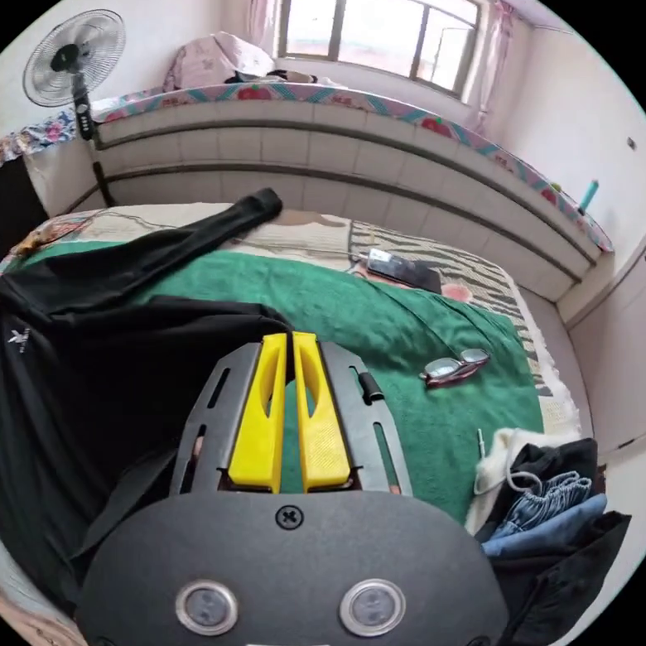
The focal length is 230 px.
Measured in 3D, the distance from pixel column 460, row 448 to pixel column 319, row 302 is 35.4 cm.
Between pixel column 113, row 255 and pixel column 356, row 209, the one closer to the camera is pixel column 113, row 255.
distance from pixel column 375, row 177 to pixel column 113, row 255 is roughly 117.4 cm
